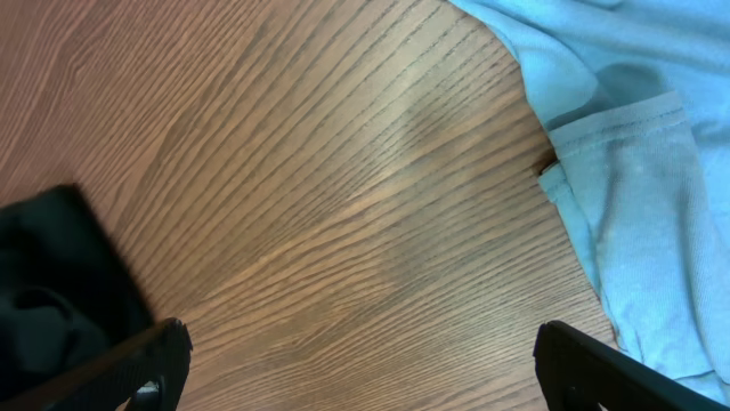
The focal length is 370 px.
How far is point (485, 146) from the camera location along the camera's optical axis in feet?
0.692

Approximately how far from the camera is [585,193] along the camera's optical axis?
19.0 cm

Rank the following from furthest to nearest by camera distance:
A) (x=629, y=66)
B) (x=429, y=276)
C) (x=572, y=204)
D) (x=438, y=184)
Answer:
(x=429, y=276) > (x=438, y=184) > (x=572, y=204) > (x=629, y=66)

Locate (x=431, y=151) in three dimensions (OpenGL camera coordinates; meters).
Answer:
(0.042, 0.031, -0.222)

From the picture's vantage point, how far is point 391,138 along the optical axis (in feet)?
0.742

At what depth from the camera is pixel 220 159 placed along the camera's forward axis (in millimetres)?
271

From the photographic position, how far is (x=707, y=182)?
0.587ft

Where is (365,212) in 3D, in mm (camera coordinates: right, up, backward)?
(3, -6, -249)

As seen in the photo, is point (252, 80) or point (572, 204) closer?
point (572, 204)

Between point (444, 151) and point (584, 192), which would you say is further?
point (444, 151)

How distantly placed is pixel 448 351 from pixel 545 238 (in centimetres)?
10.8

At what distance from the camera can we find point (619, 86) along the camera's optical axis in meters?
0.179

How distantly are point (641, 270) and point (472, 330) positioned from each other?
0.351 feet

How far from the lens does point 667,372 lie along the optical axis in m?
0.209

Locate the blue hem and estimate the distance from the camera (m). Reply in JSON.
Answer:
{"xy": [622, 123], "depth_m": 0.171}

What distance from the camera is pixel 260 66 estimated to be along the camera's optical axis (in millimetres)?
237

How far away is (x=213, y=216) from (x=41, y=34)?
19.2 cm

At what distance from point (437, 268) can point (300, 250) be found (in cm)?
10.1
